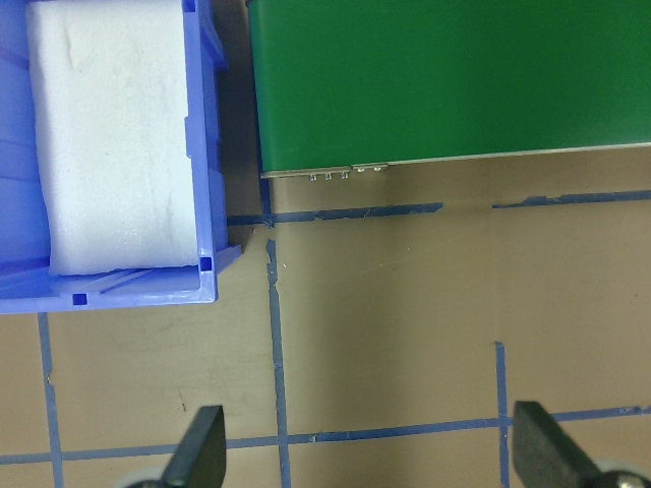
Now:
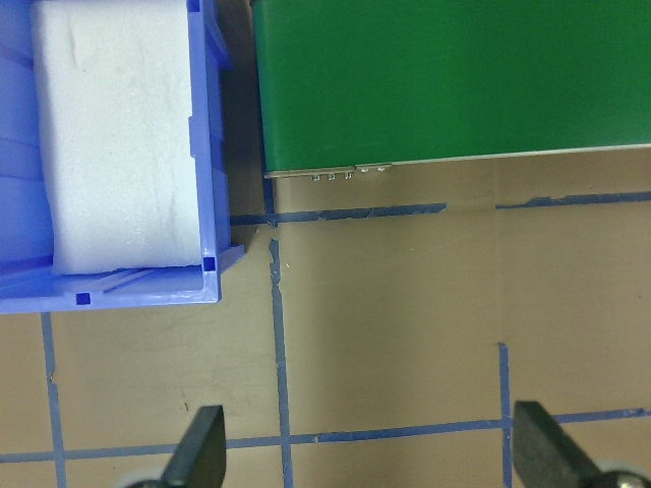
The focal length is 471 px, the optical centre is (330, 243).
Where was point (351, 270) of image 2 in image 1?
[348, 270]
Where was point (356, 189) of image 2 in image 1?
[353, 189]
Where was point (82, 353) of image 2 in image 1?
[80, 354]
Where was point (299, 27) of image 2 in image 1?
[295, 28]
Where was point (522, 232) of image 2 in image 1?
[518, 231]
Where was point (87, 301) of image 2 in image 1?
[84, 301]
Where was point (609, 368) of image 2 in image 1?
[606, 366]
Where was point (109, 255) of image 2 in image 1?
[106, 256]
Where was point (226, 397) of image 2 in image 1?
[223, 397]
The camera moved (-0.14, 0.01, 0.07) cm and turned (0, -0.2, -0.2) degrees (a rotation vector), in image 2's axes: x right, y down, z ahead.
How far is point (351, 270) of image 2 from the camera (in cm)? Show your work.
In image 1: (348, 270)
Lens distortion: small
Without the rotation = (348, 270) rotated by (0, 0.2, 0.2) degrees = (350, 270)
Shift in x = 350 − 351 = -1 px, too small to triangulate
Depth ≈ 49.5 cm
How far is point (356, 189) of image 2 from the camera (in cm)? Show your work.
In image 1: (353, 189)
Lens distortion: small
Without the rotation = (353, 189) rotated by (0, 0.2, 0.2) degrees = (355, 189)
Shift in x = 355 − 356 = -1 px, too small to triangulate
Depth ≈ 49.0 cm
